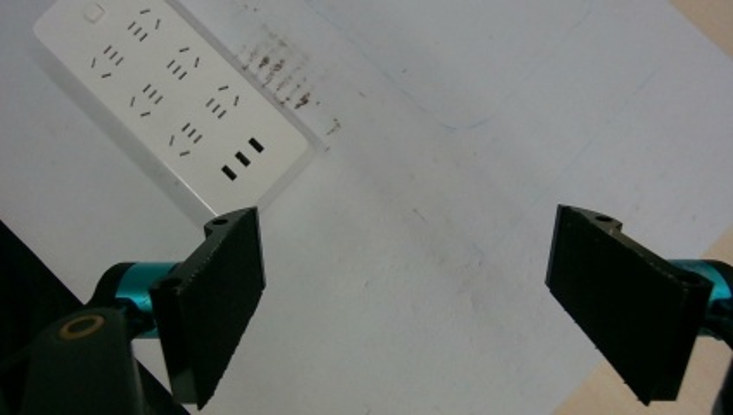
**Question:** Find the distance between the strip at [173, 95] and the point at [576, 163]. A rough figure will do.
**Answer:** 31cm

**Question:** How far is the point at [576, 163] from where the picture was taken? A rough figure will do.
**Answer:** 29cm

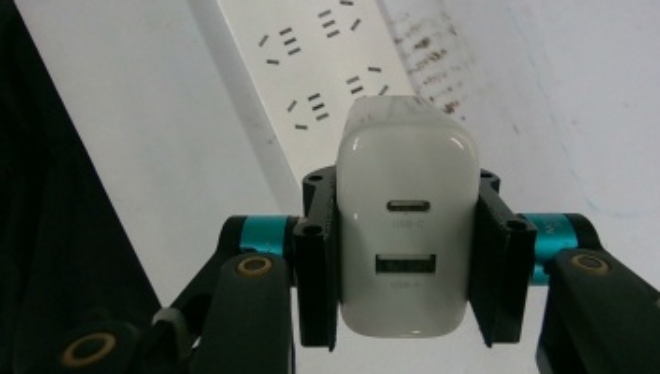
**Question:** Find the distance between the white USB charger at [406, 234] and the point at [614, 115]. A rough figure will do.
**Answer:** 24cm

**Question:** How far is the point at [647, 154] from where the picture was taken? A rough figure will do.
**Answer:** 25cm

